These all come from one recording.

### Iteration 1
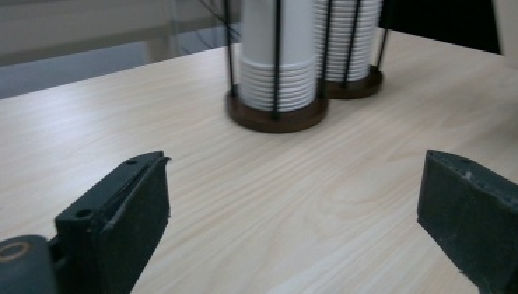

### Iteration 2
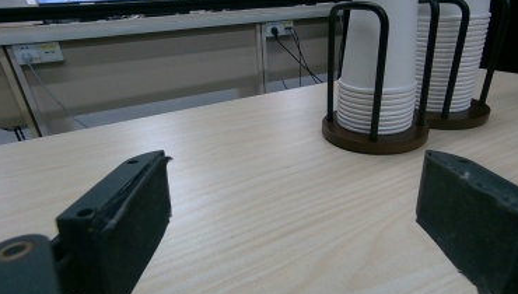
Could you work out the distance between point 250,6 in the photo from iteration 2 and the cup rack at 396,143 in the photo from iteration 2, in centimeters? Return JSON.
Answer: {"estimate_cm": 99.7}
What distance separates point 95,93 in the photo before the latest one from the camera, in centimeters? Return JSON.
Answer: {"estimate_cm": 35.4}
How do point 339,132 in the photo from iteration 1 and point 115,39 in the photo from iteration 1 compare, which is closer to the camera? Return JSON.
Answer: {"estimate": "point 339,132 in the photo from iteration 1"}
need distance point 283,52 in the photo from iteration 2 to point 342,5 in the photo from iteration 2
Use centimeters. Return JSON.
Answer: {"estimate_cm": 149.3}
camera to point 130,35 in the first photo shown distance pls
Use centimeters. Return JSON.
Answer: {"estimate_cm": 143.6}
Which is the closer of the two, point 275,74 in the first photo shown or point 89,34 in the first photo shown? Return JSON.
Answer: {"estimate": "point 275,74 in the first photo shown"}
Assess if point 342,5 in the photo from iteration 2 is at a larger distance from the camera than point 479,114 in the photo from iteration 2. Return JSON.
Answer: {"estimate": false}
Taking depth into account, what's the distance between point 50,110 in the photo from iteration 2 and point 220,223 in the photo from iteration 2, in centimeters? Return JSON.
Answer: {"estimate_cm": 150.2}
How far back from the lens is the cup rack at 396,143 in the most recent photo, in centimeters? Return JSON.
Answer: {"estimate_cm": 27.0}
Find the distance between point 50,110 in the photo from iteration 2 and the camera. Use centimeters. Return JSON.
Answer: {"estimate_cm": 138.3}
